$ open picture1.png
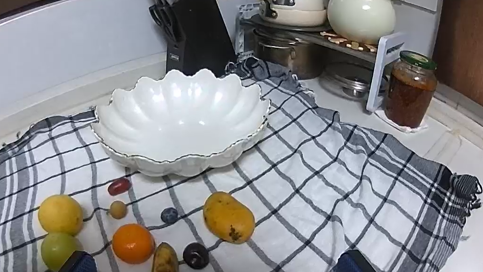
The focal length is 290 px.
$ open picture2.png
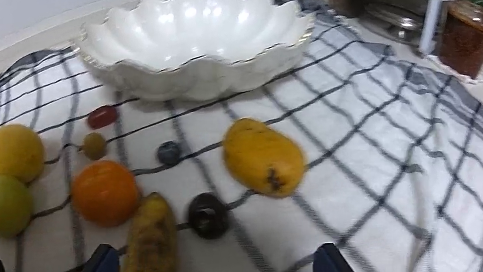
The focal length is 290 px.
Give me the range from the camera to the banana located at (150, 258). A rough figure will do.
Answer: Close to 6 inches.
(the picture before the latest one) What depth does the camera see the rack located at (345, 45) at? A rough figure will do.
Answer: Somewhere near 20 inches.
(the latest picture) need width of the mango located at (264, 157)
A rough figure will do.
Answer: 2 inches or so.
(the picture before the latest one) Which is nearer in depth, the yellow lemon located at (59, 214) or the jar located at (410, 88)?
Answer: The yellow lemon, by the look of it.
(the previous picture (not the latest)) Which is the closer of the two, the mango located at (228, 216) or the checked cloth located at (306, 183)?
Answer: The mango, by the look of it.
